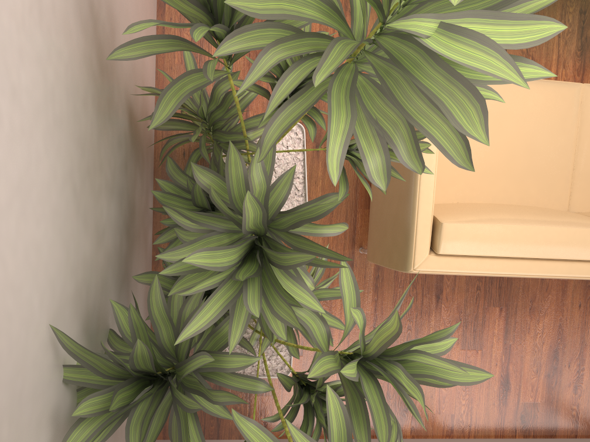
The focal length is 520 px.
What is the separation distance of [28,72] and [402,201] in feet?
4.64

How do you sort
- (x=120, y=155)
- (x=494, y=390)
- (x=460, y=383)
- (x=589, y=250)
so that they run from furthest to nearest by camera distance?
(x=494, y=390) → (x=589, y=250) → (x=120, y=155) → (x=460, y=383)

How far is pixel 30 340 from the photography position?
1030 millimetres

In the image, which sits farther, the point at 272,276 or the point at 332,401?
the point at 272,276

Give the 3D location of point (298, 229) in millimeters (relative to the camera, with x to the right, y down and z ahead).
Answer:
(11, 27, 1658)

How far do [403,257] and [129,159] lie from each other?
1.12 m

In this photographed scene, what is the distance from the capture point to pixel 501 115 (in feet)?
7.73

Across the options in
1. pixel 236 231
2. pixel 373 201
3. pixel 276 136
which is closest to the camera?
pixel 276 136

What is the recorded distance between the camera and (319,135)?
2695mm

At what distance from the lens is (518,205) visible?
2.28 m

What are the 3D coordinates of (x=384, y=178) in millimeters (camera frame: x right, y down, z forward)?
(209, -99, 1233)

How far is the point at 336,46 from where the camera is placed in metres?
0.93

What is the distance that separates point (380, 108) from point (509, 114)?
1.45 meters

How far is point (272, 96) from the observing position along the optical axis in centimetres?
97

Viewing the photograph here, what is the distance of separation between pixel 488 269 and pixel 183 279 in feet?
3.92

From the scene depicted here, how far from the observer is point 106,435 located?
1302mm

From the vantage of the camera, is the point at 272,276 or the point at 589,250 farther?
the point at 589,250

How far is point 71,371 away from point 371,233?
61.8 inches

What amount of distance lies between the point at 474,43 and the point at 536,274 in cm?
142

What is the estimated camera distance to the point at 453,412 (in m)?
2.80

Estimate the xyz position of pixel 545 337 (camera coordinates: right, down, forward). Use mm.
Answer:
(1400, 651, 2855)

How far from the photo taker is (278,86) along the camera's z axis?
0.98 m

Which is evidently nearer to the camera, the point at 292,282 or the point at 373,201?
the point at 292,282
